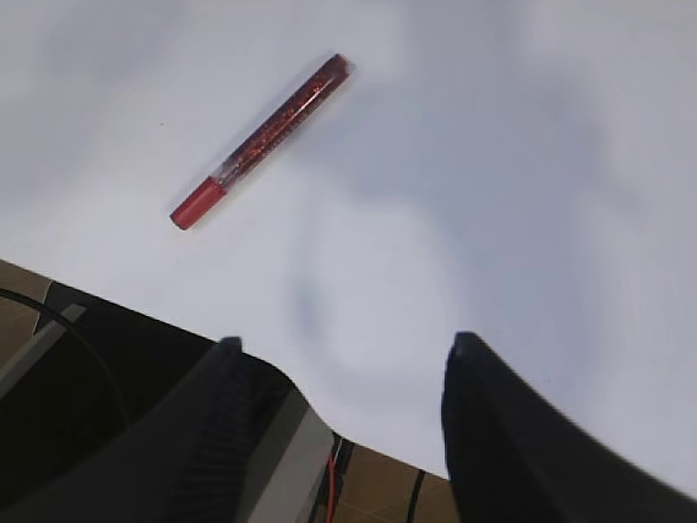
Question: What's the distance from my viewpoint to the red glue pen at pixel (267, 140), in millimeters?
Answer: 327 millimeters

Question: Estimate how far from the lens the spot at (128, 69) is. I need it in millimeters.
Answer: 340 millimeters

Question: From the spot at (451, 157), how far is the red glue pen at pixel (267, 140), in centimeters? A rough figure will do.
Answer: 10 centimeters

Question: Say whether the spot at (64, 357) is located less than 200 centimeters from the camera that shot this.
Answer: Yes

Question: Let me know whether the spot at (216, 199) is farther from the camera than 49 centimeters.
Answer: No

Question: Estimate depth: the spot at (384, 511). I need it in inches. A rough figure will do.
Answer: 49 inches

